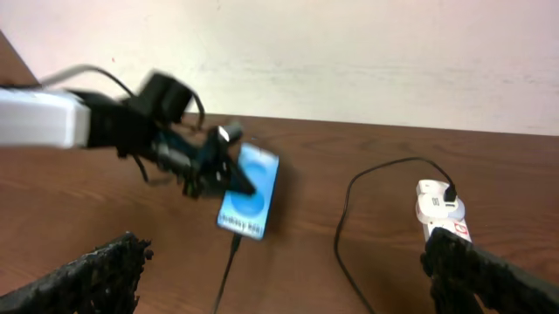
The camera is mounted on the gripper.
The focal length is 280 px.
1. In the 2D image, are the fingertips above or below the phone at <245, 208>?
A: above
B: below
B: below
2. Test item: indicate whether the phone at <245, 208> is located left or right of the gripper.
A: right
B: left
B: left
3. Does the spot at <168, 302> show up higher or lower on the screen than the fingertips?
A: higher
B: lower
B: lower
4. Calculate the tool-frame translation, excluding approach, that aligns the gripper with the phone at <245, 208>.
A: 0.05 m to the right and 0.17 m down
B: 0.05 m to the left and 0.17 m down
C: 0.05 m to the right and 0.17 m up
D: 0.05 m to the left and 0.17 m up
B: 0.05 m to the left and 0.17 m down
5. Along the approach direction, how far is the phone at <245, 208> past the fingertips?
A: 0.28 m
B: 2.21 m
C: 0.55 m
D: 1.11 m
A: 0.28 m
